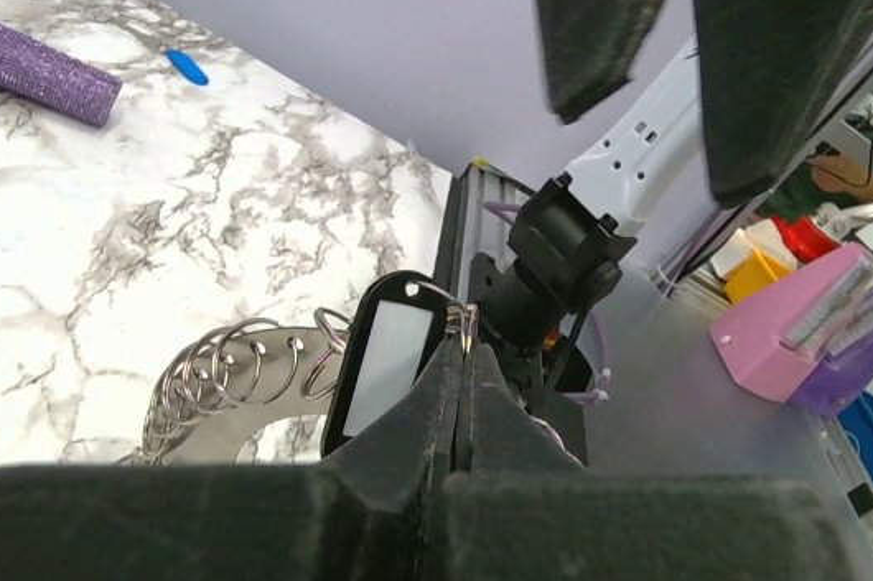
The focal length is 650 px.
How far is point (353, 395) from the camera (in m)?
0.13
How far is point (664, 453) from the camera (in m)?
0.57
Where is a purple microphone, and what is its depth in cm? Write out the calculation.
Position in the image: (4, 56)
Edges: (22, 96), (43, 44)
Size in the image = sqrt((43 - 22)^2 + (96 - 44)^2) = 56 px
Real size ≈ 3.8 cm
Depth = focal length * real size / size in the image = 650 * 3.8 / 56 = 44.1 cm
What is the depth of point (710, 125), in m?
0.12
